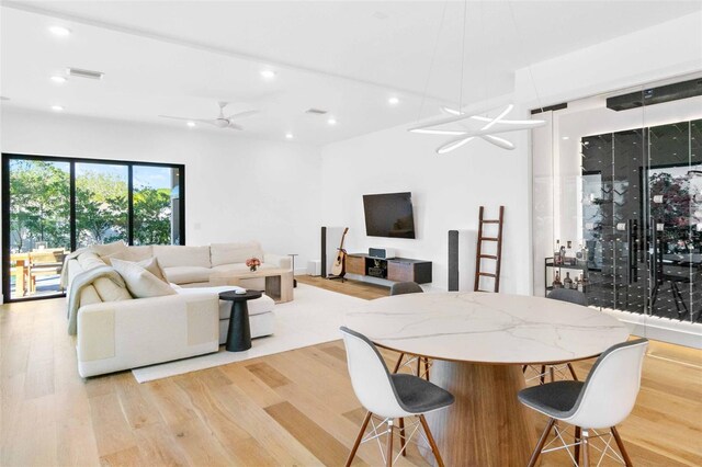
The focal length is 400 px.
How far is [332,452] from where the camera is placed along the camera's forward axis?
2.29 m

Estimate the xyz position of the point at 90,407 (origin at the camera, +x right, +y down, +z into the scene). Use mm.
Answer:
(-1836, 1225, 2846)

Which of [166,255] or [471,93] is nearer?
[471,93]

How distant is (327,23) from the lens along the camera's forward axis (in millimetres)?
3598

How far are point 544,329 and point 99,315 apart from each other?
10.8 ft

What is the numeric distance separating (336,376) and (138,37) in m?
3.61

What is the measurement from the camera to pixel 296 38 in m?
3.91

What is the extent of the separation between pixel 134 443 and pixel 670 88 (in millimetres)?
5320

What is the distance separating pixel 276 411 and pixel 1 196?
6227 mm

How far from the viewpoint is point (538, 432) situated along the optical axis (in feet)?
8.12

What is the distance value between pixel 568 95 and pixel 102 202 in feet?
24.1

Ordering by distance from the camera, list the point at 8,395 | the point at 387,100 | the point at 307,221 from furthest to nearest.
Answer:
the point at 307,221, the point at 387,100, the point at 8,395

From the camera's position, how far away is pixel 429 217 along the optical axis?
6.97 meters

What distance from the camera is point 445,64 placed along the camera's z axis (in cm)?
453

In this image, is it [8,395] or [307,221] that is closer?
[8,395]

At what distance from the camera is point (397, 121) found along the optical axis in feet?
23.5

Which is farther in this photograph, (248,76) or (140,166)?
(140,166)

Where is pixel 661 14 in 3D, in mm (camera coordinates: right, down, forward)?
(2703, -1902, 3510)

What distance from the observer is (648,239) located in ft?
13.9

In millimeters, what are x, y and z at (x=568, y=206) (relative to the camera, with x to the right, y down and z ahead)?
(2593, -320, 4809)

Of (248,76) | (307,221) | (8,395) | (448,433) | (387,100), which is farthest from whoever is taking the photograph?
(307,221)

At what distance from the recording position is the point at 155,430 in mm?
2541

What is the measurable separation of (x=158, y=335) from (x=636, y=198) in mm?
4998
